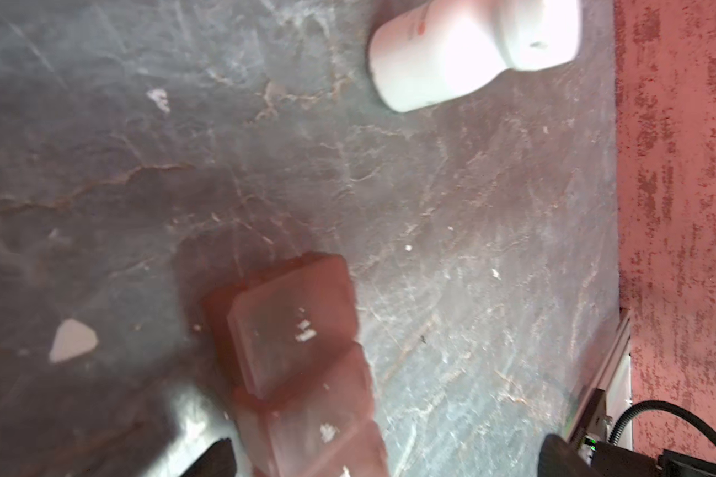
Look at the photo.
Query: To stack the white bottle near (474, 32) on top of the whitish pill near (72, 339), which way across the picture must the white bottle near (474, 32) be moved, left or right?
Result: left
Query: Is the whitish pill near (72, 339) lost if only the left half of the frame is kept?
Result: no
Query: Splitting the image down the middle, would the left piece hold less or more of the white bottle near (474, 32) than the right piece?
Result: less
